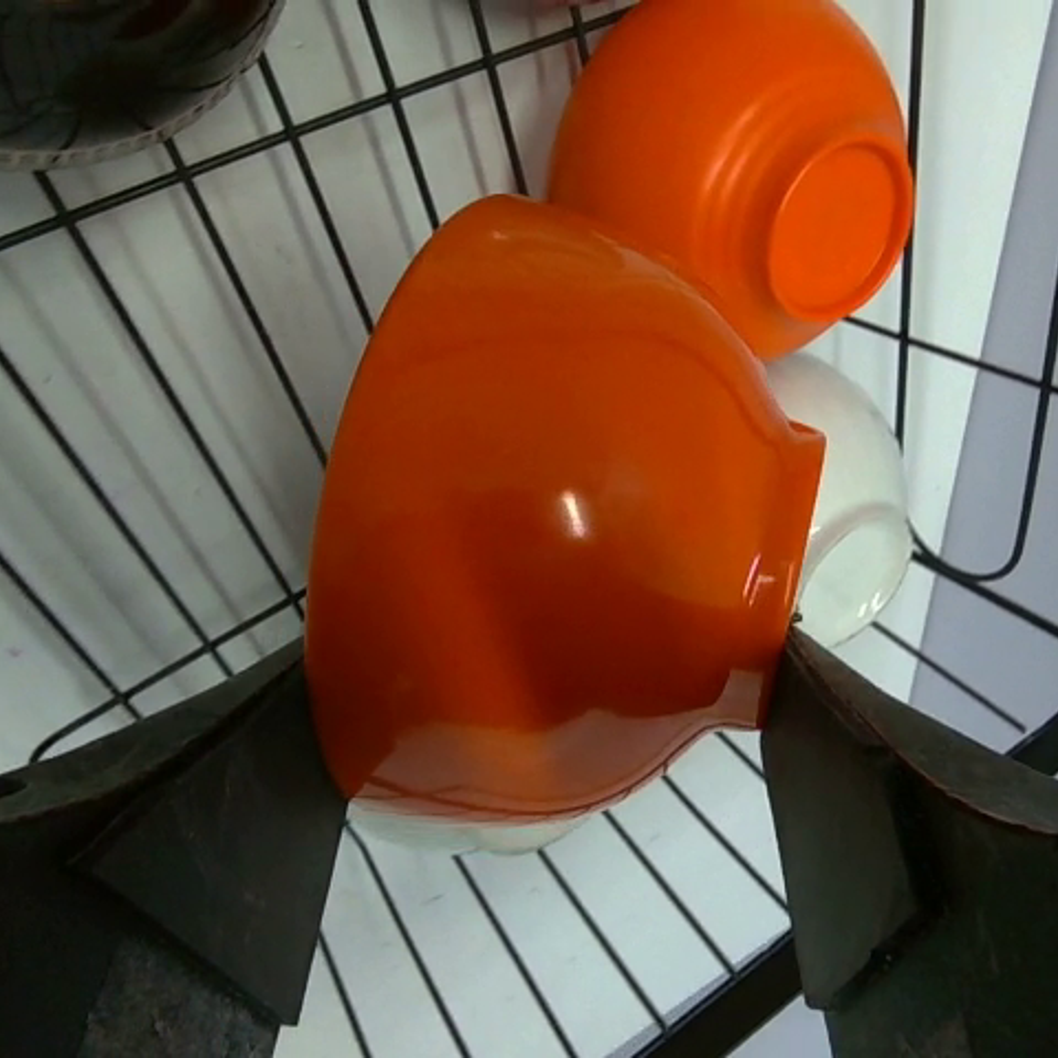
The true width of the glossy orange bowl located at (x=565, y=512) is 6.6 centimetres.
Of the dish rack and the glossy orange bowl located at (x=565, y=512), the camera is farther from the dish rack.
